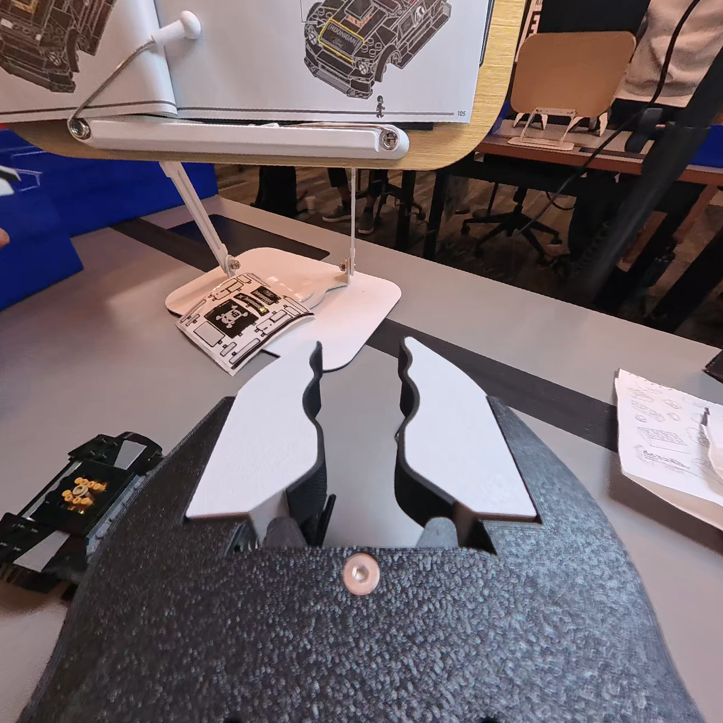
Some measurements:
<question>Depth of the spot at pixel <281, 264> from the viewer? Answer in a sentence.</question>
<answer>The camera sees the spot at pixel <281, 264> at a depth of 38.9 cm.</answer>
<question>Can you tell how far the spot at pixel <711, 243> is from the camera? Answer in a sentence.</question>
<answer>The spot at pixel <711, 243> has a depth from the camera of 124.4 cm.</answer>
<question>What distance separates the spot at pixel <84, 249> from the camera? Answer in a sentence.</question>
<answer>By my estimate, the spot at pixel <84, 249> is 41.3 cm from the camera.</answer>
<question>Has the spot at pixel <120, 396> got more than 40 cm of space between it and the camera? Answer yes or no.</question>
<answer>no</answer>
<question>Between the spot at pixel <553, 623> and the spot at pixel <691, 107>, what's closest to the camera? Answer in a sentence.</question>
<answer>Between the spot at pixel <553, 623> and the spot at pixel <691, 107>, the one closer to the camera is the spot at pixel <553, 623>.</answer>
